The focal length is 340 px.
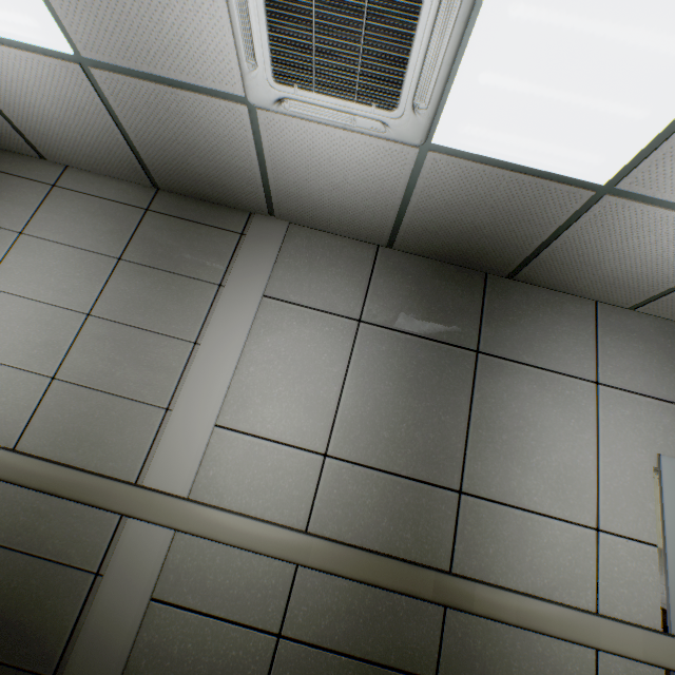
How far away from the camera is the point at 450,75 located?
60.0 inches

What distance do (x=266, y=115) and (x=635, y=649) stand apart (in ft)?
12.3

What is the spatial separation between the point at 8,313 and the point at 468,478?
3431mm

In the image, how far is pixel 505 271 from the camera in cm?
268

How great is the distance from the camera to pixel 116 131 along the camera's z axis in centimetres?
234

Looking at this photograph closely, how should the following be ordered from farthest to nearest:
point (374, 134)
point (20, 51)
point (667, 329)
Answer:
1. point (667, 329)
2. point (20, 51)
3. point (374, 134)

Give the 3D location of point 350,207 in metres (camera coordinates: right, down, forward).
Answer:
(0.10, -0.95, 2.45)

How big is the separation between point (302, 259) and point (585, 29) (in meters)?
1.97

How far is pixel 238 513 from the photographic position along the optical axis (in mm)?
2064

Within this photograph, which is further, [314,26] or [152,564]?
[152,564]

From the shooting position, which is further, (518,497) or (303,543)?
(518,497)

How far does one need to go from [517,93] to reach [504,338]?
63.9 inches

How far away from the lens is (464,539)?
7.01ft

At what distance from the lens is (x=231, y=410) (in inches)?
90.8

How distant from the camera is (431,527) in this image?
2.15 metres

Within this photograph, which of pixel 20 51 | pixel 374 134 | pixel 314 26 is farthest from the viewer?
pixel 20 51

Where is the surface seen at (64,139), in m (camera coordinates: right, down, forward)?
(-2.07, -1.50, 2.56)

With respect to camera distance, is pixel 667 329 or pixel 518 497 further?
pixel 667 329

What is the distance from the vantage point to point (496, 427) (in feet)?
7.80

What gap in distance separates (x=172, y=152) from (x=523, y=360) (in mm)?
2982

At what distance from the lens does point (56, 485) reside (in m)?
2.05

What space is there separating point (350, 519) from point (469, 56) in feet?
8.17

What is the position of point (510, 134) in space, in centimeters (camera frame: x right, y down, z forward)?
(87, -101, 168)
